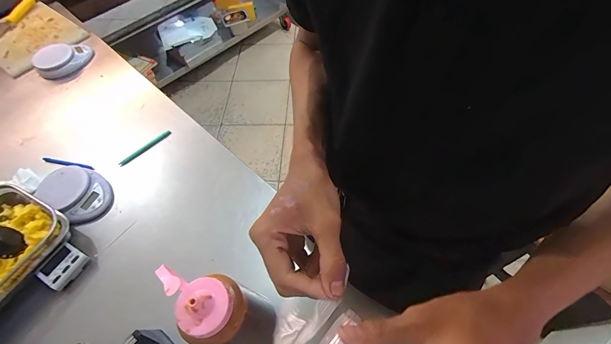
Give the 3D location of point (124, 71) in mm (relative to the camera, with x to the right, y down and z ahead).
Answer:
(-603, -333, 1009)

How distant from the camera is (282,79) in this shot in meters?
2.060

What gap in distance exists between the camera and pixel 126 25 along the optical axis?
7.374ft

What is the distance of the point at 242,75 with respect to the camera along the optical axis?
2.098 meters

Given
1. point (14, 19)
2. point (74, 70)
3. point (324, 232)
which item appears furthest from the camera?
point (14, 19)

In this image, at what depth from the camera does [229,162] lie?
0.698 m

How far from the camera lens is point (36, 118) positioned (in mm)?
807

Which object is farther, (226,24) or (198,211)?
(226,24)

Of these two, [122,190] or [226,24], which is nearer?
[122,190]

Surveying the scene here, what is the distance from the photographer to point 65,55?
2.874ft

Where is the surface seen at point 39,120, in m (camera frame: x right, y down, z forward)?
(-0.710, -0.136, 0.809)

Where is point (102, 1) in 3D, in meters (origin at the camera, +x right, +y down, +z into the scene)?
(-1.166, -0.979, 1.743)

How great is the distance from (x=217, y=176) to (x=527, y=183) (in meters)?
0.573

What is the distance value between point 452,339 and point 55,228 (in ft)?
2.175

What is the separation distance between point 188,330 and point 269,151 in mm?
1470

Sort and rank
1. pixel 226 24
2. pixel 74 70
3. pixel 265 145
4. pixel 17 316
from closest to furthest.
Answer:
pixel 17 316 → pixel 74 70 → pixel 265 145 → pixel 226 24

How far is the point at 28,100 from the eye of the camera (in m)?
0.855

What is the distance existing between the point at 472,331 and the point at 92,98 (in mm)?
1101

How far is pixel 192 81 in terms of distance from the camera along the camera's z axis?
2063 millimetres

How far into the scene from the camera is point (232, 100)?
194.7 cm

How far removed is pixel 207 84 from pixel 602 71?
2.075m

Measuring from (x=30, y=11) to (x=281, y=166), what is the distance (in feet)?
3.744

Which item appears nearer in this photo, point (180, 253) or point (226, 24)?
point (180, 253)
